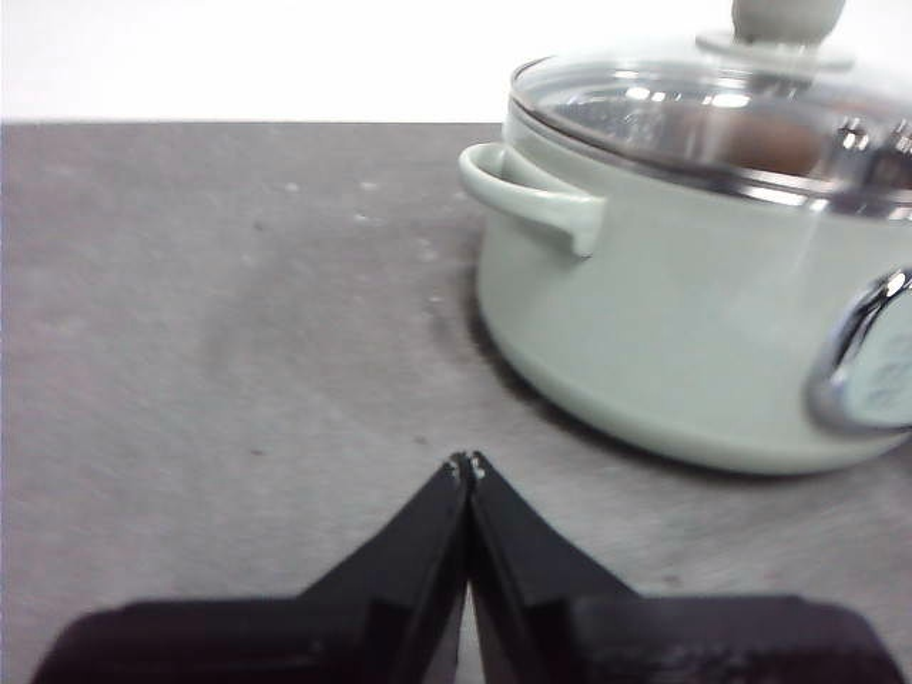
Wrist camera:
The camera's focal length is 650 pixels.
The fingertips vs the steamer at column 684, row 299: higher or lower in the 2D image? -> In the 2D image, the fingertips appear lower than the steamer at column 684, row 299.
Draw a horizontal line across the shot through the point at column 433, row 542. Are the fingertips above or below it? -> In the shot, the fingertips are above the point at column 433, row 542.
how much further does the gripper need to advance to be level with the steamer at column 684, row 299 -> Roughly 4.7 in.
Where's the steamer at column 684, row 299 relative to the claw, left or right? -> Right, judging by the image.
